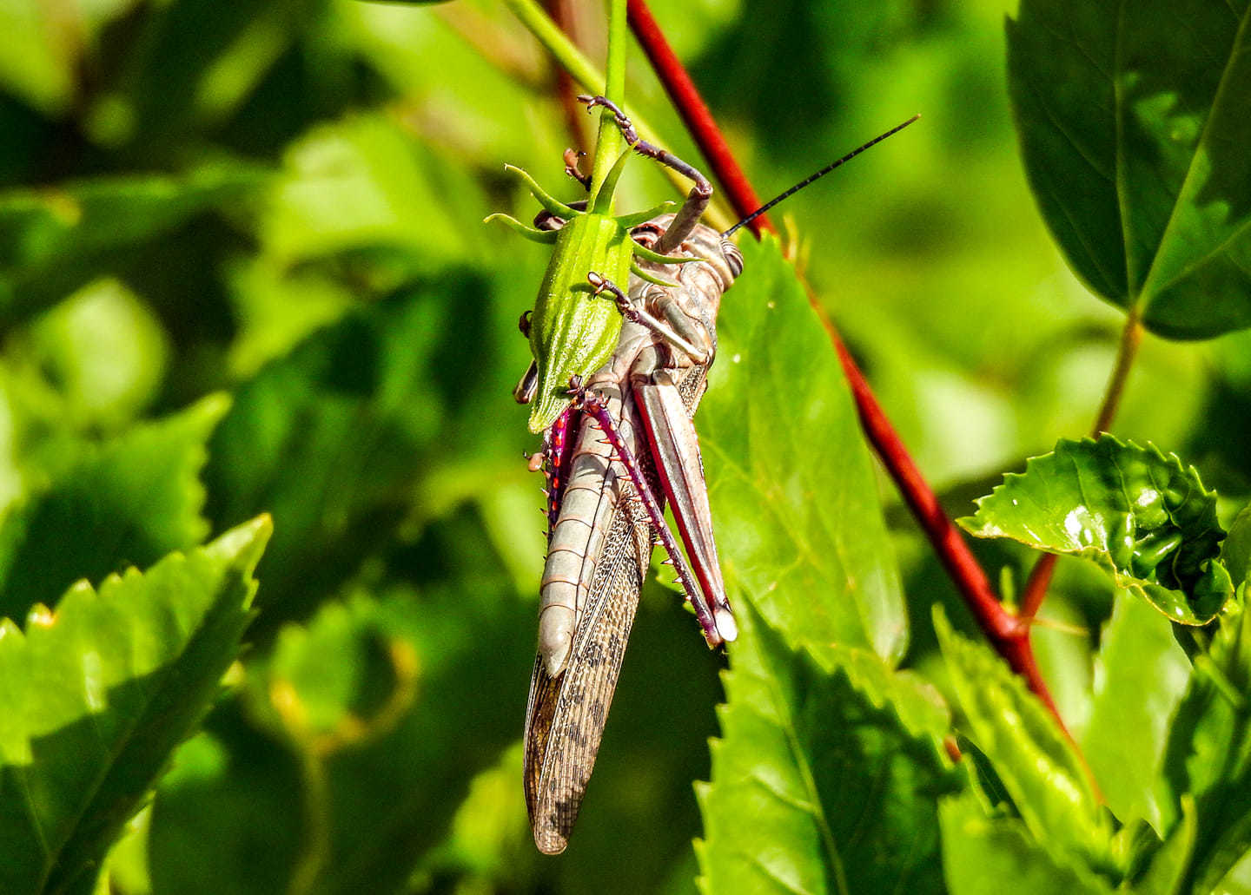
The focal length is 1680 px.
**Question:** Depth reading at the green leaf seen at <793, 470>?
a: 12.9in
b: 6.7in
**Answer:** b

